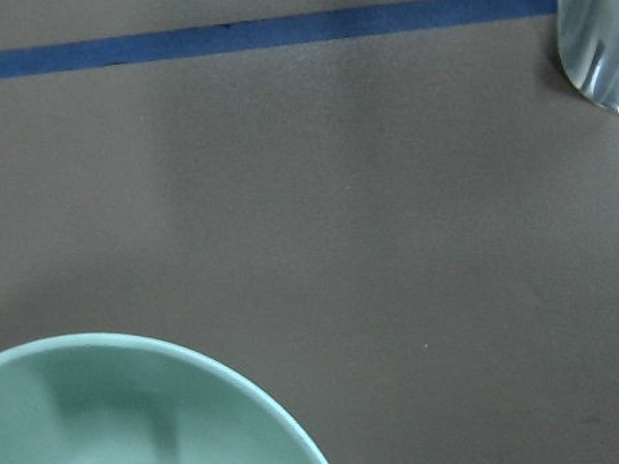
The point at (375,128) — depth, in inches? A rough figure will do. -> Roughly 8 inches.
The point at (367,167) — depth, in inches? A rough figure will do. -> Roughly 8 inches.
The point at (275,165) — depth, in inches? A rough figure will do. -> Roughly 8 inches.
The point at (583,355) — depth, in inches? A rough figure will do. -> Roughly 8 inches.
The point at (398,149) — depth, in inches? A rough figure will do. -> Roughly 8 inches.
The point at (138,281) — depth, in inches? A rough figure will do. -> Roughly 8 inches.
